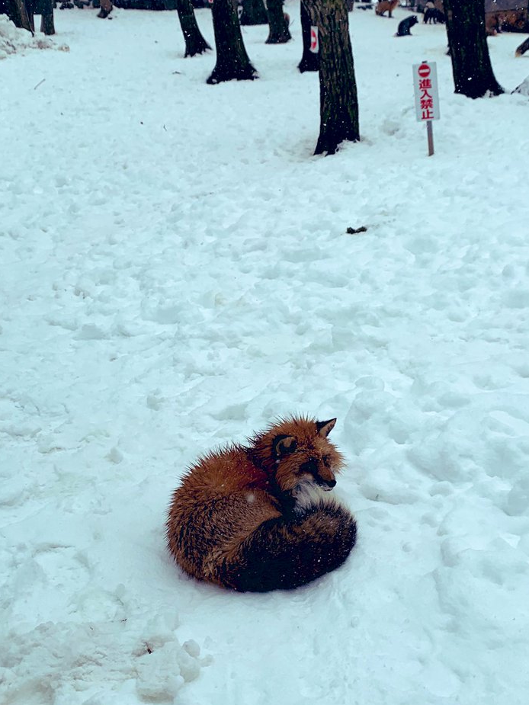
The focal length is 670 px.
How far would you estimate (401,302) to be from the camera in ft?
18.7

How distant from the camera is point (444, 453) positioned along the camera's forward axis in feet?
12.1

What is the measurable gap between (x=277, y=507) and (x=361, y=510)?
1.56ft

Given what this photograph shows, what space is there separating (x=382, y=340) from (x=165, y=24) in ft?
86.1

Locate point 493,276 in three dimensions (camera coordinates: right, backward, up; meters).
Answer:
(1.99, -5.73, 0.66)

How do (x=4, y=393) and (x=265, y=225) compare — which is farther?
(x=265, y=225)

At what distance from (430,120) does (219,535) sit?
7.29 meters

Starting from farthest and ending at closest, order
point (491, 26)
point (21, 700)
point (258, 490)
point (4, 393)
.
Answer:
point (491, 26)
point (4, 393)
point (258, 490)
point (21, 700)

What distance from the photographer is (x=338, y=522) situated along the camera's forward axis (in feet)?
10.2

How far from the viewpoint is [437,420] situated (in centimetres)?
405

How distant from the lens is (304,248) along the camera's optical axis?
693 cm

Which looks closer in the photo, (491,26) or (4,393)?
(4,393)

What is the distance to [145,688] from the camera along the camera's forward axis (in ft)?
8.74

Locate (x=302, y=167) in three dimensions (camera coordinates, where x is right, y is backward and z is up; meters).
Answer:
(0.55, -9.50, 2.62)

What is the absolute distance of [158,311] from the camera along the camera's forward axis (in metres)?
6.27

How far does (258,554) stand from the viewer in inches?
118

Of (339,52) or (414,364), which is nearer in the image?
(414,364)

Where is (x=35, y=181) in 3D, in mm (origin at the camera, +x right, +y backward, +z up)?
(-3429, -10218, 2567)

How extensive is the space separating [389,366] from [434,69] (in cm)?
542

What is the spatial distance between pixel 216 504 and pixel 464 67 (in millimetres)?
10519

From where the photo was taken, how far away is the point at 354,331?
537 cm

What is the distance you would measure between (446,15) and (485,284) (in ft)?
24.4

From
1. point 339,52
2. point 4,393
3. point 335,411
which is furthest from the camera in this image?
point 339,52
